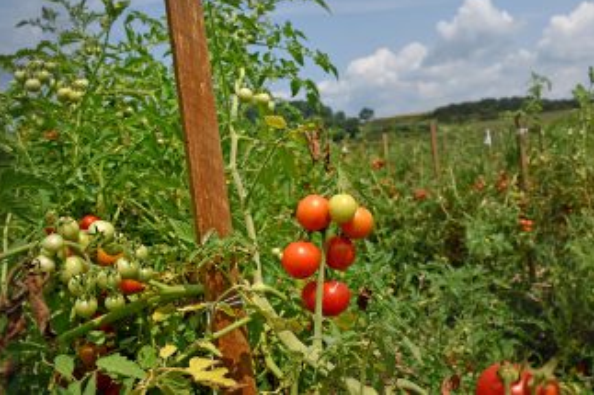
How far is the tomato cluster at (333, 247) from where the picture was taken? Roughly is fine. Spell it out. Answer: One hundred seventeen centimetres.
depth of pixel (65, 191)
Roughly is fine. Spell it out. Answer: One hundred twenty-nine centimetres.
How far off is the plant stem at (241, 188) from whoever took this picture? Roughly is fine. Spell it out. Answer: One hundred twenty-six centimetres.
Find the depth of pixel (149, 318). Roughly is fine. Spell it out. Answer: One hundred seventeen centimetres.
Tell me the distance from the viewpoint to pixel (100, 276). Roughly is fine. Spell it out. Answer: One hundred six centimetres.
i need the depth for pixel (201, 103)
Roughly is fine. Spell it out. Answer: One hundred fifteen centimetres.
